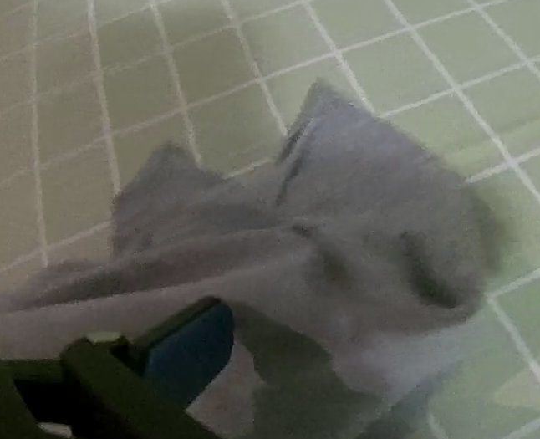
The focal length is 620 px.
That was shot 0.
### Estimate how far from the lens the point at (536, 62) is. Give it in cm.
24.9 centimeters

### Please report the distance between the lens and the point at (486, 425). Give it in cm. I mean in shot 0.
17.2 centimeters

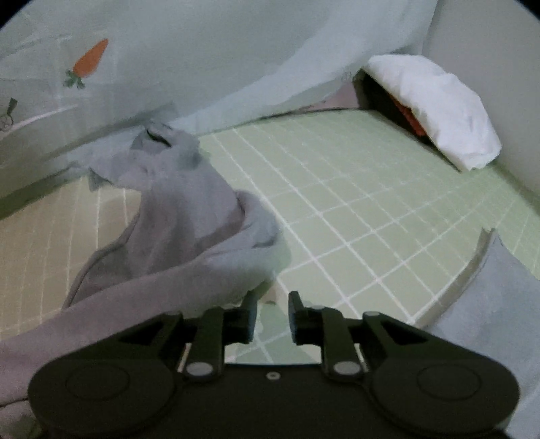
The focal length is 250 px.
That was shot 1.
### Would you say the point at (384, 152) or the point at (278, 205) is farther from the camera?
the point at (384, 152)

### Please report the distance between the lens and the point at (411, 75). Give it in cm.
40.1 centimeters

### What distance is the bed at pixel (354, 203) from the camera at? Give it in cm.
26.0 centimeters

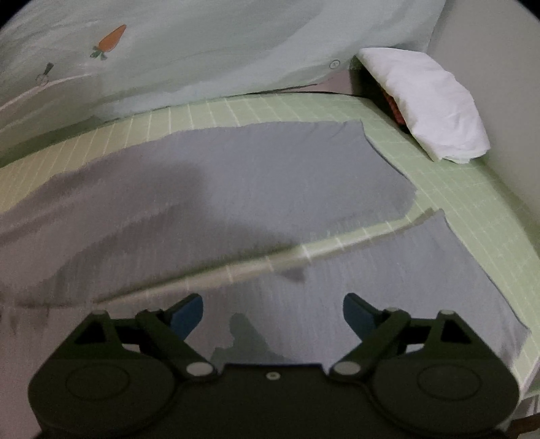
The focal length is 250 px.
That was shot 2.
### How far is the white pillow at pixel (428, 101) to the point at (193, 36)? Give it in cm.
47.2 centimeters

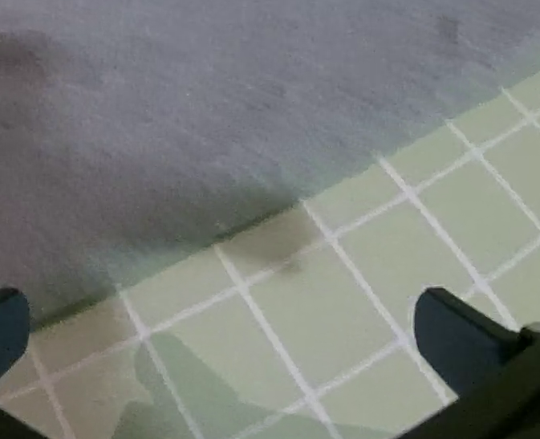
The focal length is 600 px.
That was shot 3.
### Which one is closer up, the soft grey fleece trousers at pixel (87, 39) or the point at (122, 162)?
the point at (122, 162)

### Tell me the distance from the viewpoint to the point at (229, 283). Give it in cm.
20.2 centimeters

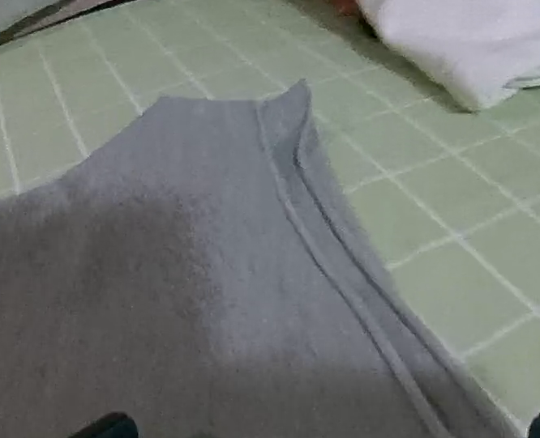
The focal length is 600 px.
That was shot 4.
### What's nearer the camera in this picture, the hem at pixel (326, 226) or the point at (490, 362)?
the point at (490, 362)

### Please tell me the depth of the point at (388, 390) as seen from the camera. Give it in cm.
17.2 centimeters

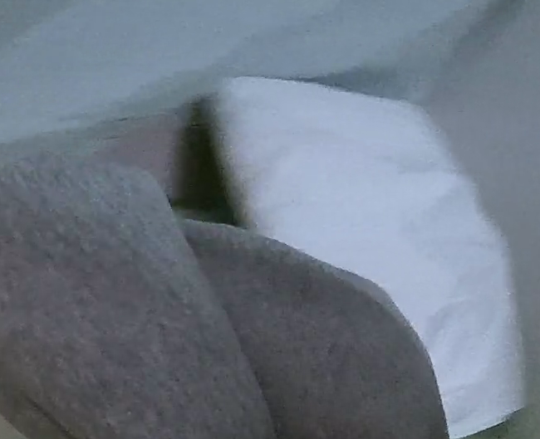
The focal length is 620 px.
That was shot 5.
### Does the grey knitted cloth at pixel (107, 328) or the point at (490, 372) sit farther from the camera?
the point at (490, 372)

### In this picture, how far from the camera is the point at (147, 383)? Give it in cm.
10.8 centimeters

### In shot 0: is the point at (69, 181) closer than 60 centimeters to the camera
yes

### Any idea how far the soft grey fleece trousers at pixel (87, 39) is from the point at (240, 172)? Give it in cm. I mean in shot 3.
10.3 centimeters

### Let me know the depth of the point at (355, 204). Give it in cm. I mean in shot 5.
50.2 centimeters

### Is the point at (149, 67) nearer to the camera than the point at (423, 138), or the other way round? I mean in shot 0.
the point at (423, 138)

